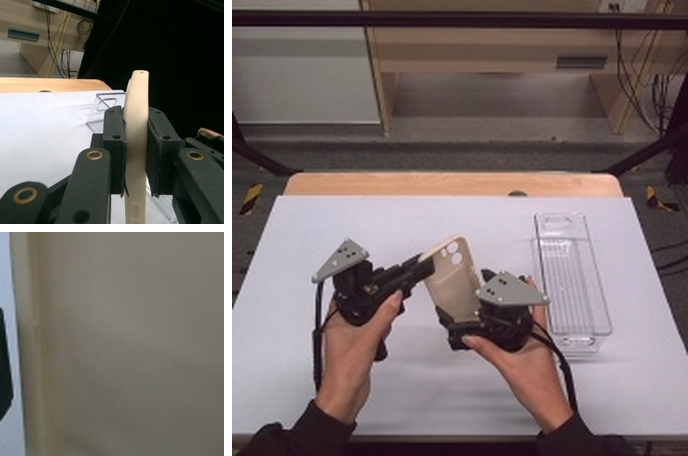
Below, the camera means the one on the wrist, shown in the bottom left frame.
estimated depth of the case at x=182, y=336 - 86 millimetres
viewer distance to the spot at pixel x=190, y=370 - 88 millimetres
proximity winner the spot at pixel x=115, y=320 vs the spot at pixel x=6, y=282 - the spot at pixel x=115, y=320
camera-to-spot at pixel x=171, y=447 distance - 96 millimetres
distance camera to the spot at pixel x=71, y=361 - 93 millimetres
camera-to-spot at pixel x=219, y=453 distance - 95 millimetres
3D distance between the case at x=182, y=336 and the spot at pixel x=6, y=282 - 275 millimetres
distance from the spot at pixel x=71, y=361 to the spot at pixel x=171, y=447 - 30 millimetres
